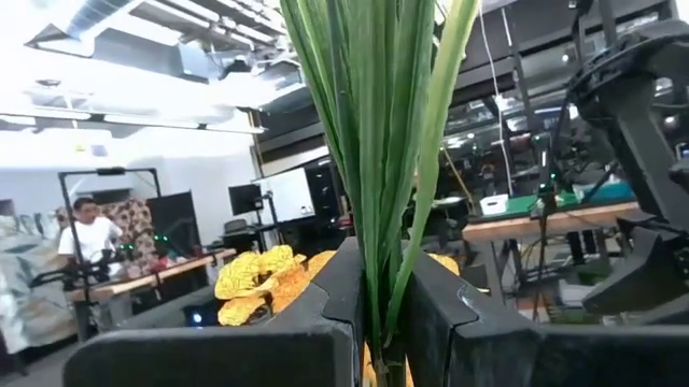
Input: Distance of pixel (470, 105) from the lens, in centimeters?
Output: 453 cm.
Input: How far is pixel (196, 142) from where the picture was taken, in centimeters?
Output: 472 cm.
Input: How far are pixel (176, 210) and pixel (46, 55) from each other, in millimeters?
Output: 1857 mm.
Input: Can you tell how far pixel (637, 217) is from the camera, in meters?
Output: 0.30 m.
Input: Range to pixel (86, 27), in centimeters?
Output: 228 cm.
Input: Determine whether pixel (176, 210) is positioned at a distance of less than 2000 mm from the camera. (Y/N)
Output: N.
